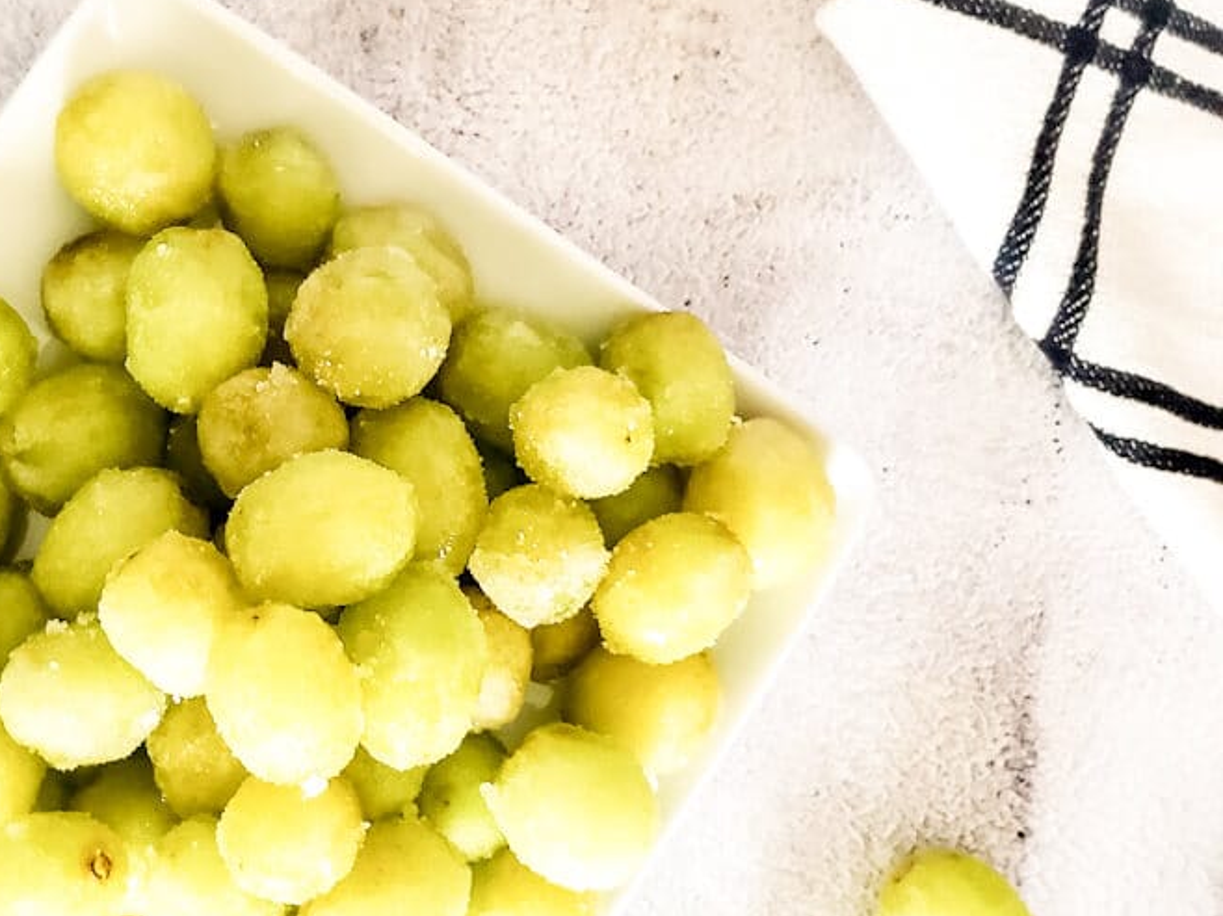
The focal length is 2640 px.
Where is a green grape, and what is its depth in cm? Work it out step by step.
Position in the image: (417, 666)
Edges: (413, 764), (419, 562)
Apparent size = sqrt((419 - 413)^2 + (764 - 562)^2) = 202 px
Actual size: about 2.8 cm
Distance from the camera = focal length * actual size / apparent size = 2640 * 2.8 / 202 = 36.6 cm
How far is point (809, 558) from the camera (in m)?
0.41
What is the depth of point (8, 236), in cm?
40.8
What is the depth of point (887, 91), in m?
0.46
